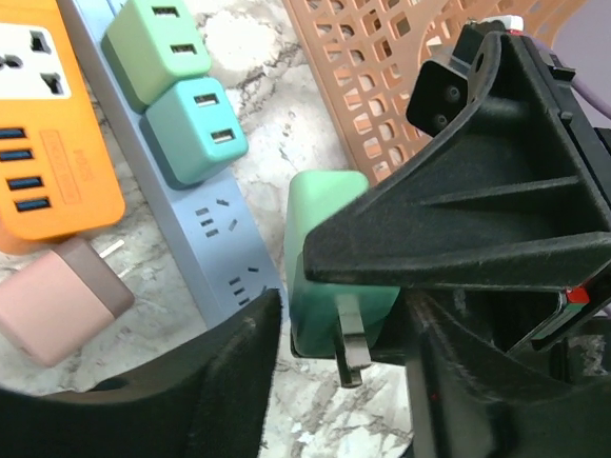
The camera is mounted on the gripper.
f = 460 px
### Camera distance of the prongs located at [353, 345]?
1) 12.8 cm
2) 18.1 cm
1

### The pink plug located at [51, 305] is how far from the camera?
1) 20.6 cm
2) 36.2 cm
1

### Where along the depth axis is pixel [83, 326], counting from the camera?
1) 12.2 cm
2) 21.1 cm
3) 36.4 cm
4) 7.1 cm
2

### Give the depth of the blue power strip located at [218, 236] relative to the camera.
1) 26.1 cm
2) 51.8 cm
1

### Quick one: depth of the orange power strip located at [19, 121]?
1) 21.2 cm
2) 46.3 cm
1

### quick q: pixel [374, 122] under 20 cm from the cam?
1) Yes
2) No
2

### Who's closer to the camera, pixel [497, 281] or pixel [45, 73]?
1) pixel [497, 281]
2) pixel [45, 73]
1

